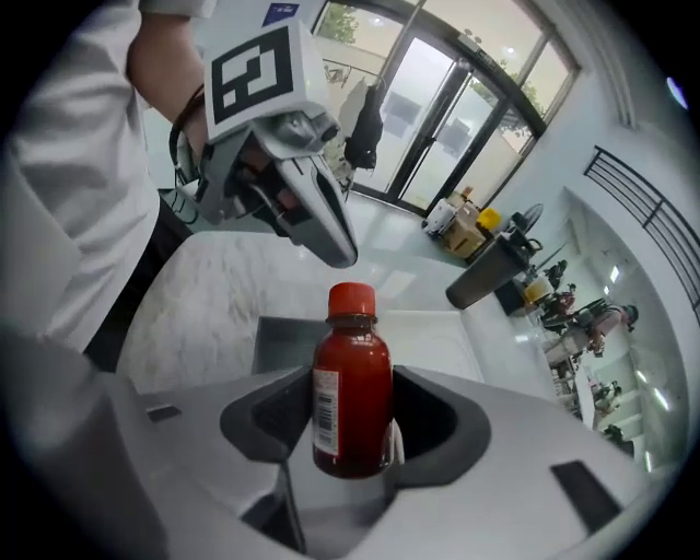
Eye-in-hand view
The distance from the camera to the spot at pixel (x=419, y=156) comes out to two hundred centimetres.
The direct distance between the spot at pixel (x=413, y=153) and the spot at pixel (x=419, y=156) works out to ten centimetres.
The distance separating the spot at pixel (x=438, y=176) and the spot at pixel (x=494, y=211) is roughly one hundred nineteen centimetres.
